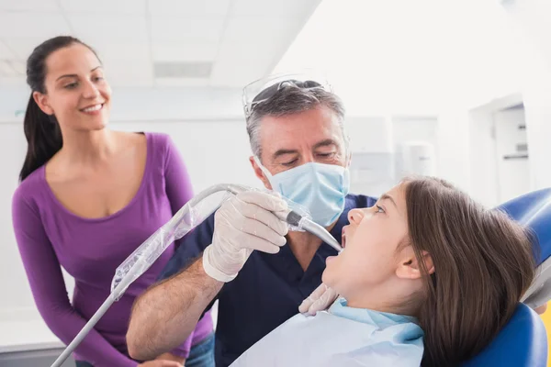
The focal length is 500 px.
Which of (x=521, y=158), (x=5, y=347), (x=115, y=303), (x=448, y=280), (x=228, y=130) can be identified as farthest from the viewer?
(x=521, y=158)

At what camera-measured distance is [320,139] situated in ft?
4.19

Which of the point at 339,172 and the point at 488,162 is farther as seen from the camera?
the point at 488,162

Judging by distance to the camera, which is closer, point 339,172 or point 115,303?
point 339,172

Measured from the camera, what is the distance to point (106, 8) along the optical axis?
149 inches

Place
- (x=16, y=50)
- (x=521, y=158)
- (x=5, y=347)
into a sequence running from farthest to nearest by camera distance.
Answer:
(x=16, y=50), (x=521, y=158), (x=5, y=347)

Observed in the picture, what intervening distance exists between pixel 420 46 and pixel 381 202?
393 cm

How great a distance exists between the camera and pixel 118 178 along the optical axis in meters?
1.62

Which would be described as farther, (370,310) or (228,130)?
(228,130)

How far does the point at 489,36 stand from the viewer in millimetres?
3557

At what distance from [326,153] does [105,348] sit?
0.89m

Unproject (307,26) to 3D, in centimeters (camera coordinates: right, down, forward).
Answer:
(28, -138, 441)

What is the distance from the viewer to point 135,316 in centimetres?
124

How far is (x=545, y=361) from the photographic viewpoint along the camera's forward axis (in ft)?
2.41

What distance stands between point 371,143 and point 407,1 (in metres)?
1.50

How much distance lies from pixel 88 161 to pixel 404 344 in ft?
3.82

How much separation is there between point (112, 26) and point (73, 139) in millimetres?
2894

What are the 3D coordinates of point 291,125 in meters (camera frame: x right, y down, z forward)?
(0.04, -0.15, 1.28)

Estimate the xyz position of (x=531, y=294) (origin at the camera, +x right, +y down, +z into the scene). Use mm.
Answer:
(521, 225, 1025)

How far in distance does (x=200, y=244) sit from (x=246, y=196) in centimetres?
37

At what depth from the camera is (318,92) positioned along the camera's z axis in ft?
4.42

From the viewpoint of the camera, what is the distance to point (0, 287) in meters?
2.59

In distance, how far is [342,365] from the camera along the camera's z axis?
3.01ft
